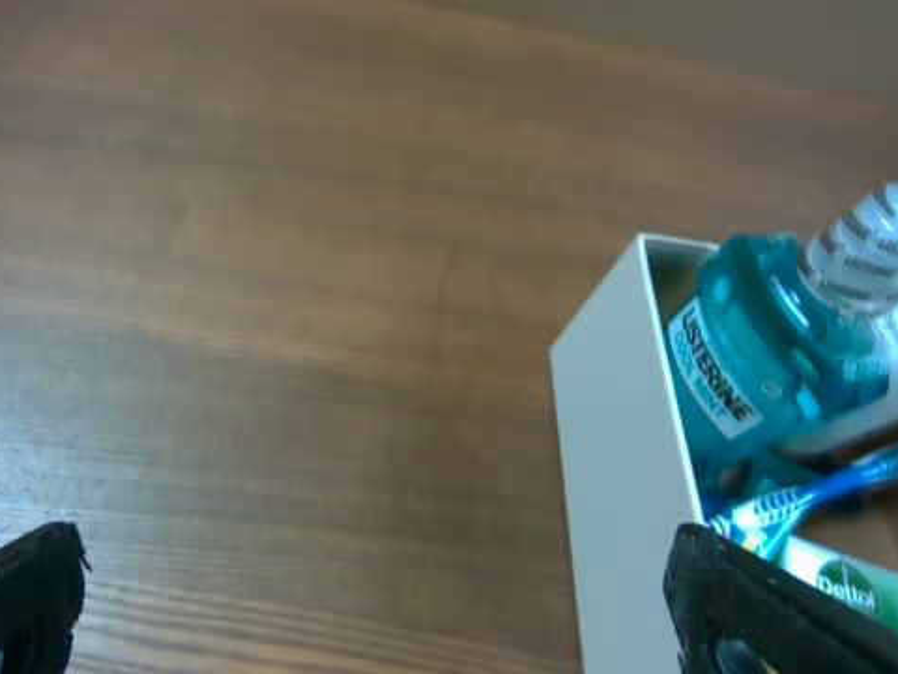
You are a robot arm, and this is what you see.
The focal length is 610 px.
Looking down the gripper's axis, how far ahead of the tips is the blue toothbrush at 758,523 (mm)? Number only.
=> 139
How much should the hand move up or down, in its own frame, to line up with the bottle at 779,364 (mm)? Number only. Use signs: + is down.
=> 31
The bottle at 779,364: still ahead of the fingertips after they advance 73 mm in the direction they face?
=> Yes.
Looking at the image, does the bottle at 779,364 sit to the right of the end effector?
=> Yes.
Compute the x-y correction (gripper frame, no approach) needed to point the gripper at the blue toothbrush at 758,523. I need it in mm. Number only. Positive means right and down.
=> (173, 124)
